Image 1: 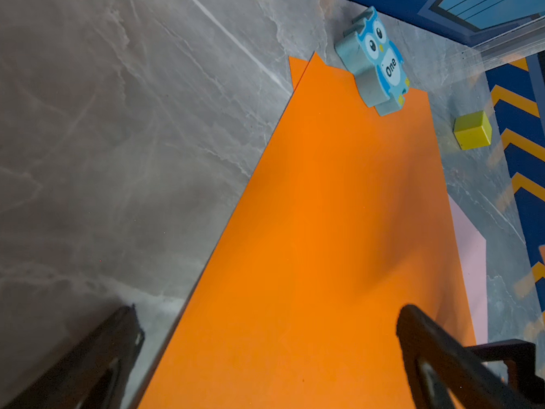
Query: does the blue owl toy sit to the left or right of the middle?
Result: Right.
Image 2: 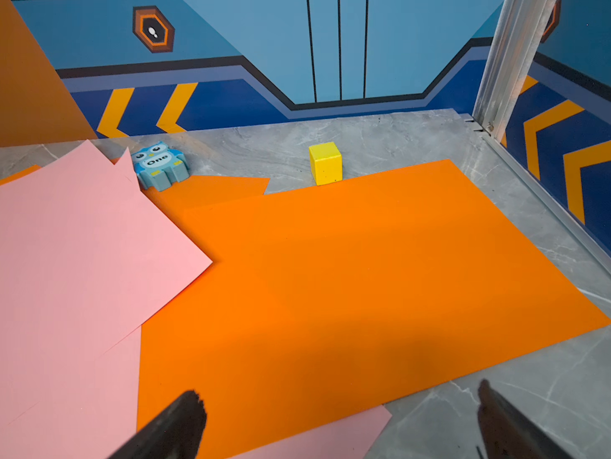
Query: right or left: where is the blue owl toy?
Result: Left.
